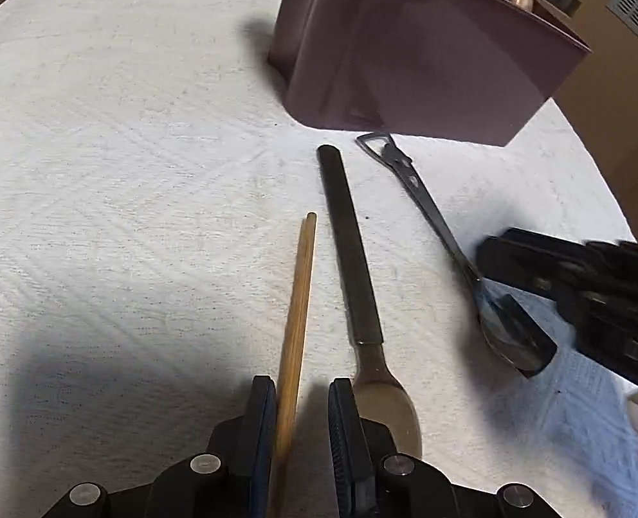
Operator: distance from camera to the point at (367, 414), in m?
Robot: 0.128 meters.
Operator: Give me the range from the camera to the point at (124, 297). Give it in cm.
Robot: 12.7 centimeters.
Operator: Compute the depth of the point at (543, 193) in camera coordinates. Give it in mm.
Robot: 252 millimeters.
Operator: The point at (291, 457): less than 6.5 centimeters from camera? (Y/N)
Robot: N.
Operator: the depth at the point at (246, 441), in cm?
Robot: 8.5 centimeters.
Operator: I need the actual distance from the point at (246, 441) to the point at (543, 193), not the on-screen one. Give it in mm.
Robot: 262 millimeters.
